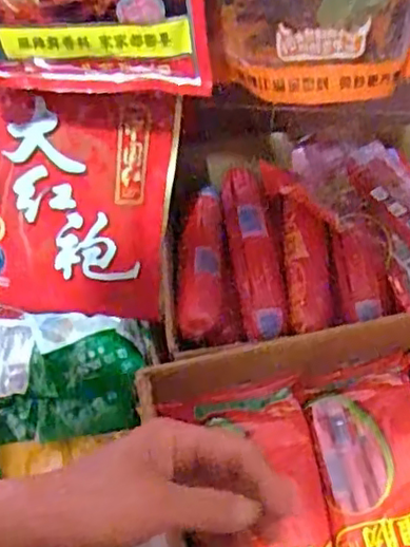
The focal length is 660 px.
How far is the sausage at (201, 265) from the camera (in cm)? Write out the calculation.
Edges: (201, 190), (200, 345)
True size ≈ 14.3 cm
Apparent size = √((201 − 200)² + (345 − 190)²) = 155 px
Depth = focal length × true size ÷ apparent size = 660 × 14.3 ÷ 155 = 60.9 cm
